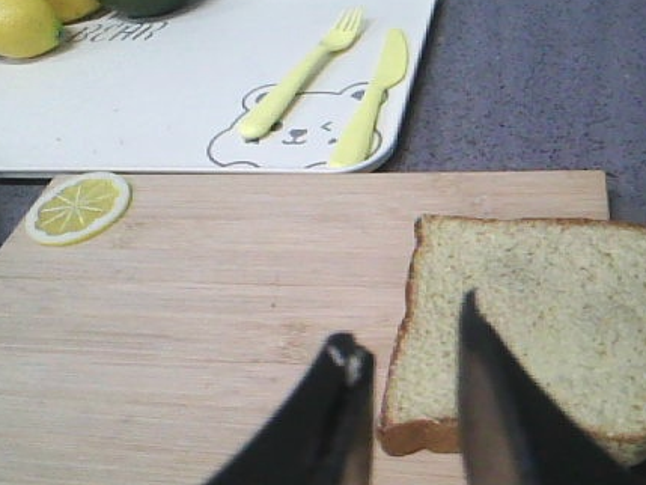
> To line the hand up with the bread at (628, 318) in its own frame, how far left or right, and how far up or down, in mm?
Move the gripper 89 millimetres to the right and 88 millimetres down.
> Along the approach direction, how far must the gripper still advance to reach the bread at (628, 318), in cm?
About 16.6 centimetres.
